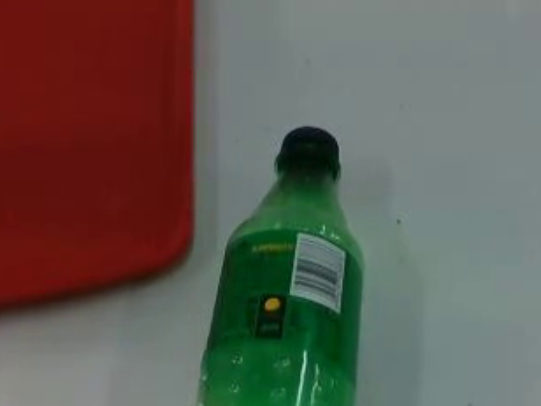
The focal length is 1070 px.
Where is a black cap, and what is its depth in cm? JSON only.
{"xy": [310, 146], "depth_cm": 50.8}
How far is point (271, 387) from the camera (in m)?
0.399
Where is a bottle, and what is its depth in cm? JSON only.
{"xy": [281, 352], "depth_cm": 40.9}
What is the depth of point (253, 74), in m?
0.607
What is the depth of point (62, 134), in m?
0.577
